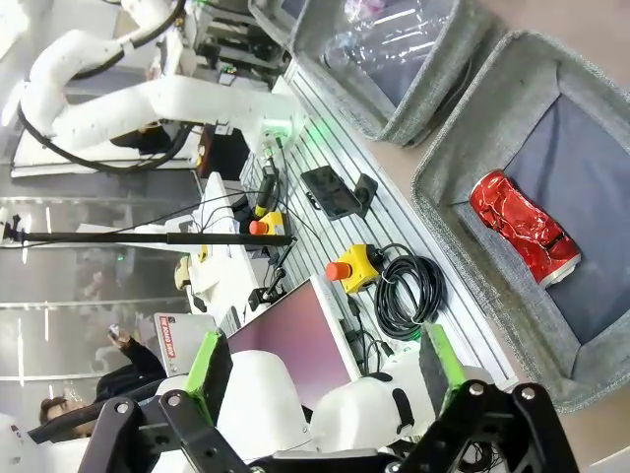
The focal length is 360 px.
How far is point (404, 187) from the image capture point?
0.480 meters

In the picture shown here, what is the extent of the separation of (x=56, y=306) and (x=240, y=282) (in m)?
2.327

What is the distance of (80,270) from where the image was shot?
8.638 ft

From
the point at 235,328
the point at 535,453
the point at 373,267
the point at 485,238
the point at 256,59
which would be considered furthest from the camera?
the point at 256,59

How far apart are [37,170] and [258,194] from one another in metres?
3.153

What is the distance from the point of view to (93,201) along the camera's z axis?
303.9cm

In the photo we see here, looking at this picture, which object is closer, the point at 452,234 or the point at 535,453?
the point at 535,453

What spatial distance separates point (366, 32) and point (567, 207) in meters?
0.388

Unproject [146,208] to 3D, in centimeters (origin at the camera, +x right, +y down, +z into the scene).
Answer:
(-172.9, -36.1, 336.7)

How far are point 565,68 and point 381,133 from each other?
0.749 feet

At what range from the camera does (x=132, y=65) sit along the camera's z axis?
366.3 cm

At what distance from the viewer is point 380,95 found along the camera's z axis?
49.3 centimetres

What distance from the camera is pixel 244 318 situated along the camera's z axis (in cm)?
100.8

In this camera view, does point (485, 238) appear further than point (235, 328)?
No

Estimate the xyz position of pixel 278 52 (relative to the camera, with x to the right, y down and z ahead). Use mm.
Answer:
(-255, -1295, 2187)

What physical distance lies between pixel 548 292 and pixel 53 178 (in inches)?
153.46

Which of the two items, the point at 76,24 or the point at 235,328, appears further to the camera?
the point at 76,24

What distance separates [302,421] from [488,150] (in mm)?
385

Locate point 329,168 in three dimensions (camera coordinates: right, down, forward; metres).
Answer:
(0.029, -0.160, 0.754)

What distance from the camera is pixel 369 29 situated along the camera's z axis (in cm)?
47.8

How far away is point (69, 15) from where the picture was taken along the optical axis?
9.203 feet

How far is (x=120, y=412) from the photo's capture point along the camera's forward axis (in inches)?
3.40

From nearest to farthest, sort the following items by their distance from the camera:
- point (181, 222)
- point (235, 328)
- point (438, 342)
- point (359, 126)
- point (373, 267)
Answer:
1. point (438, 342)
2. point (359, 126)
3. point (373, 267)
4. point (235, 328)
5. point (181, 222)
